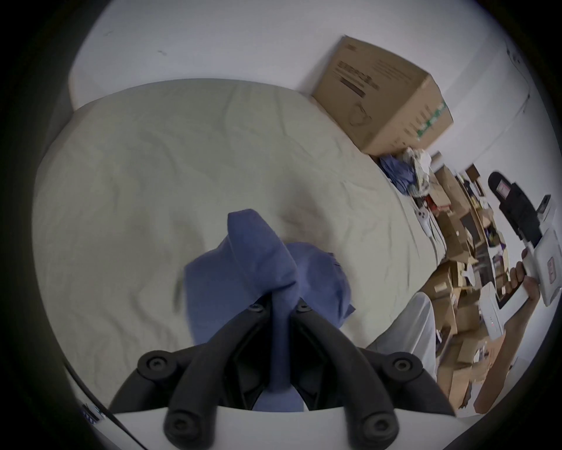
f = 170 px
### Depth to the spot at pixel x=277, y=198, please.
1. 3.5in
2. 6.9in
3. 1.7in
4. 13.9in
4. 13.9in

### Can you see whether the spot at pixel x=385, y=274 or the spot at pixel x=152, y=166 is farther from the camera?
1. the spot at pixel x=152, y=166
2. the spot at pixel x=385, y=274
2. the spot at pixel x=385, y=274

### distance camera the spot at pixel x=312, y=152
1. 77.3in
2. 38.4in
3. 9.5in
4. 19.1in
4. 19.1in

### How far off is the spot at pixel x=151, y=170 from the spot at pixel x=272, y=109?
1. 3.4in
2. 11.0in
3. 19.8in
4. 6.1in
3. 19.8in

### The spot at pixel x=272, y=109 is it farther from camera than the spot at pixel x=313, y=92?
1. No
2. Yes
1. No

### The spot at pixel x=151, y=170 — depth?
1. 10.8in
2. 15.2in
1. 10.8in

